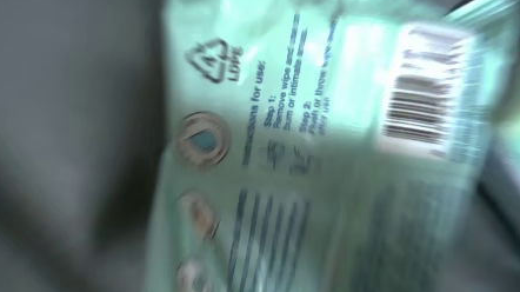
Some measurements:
Prompt: How long is it, the barcode? In inches, please.
Response: about 1.1 inches

Prompt: The barcode width? In inches, please.
Response: about 0.6 inches

